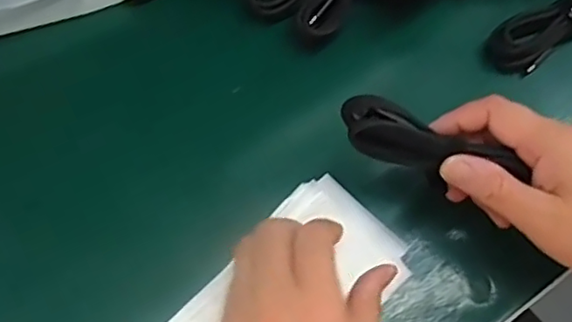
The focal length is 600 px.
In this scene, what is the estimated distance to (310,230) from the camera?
0.994ft

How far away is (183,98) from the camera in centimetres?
46.4

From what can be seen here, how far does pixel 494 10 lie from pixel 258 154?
0.205m

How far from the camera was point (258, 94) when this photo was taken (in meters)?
0.463

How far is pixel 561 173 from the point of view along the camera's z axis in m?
0.305

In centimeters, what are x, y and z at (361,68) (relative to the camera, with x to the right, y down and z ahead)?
(5.7, -7.0, 45.5)

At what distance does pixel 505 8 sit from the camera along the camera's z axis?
43.9cm

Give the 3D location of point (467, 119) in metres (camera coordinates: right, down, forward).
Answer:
(0.099, -0.022, 0.331)

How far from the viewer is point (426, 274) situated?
36.2cm

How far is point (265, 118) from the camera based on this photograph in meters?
0.468

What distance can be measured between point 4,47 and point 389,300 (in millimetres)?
314

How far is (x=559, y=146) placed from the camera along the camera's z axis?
1.010 feet

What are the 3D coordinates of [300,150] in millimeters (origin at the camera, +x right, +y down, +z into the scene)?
(12, -8, 476)

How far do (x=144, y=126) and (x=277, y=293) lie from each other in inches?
8.97

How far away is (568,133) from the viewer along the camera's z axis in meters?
0.311

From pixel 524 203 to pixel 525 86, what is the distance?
0.133m

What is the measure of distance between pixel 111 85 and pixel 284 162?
14.4 cm

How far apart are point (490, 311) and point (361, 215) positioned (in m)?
0.093
